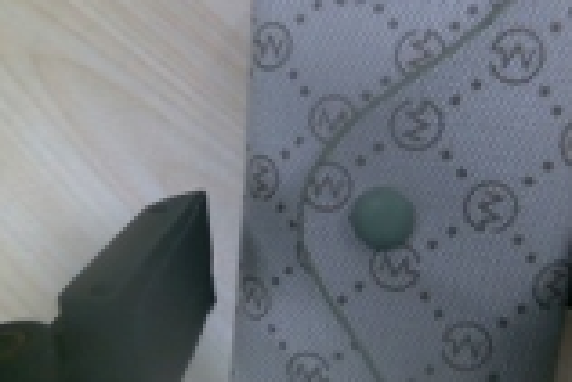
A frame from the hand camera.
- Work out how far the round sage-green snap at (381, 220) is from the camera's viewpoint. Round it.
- roughly 0.09 meters
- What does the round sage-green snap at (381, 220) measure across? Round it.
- roughly 0.01 meters
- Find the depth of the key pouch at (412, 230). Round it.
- roughly 0.09 meters
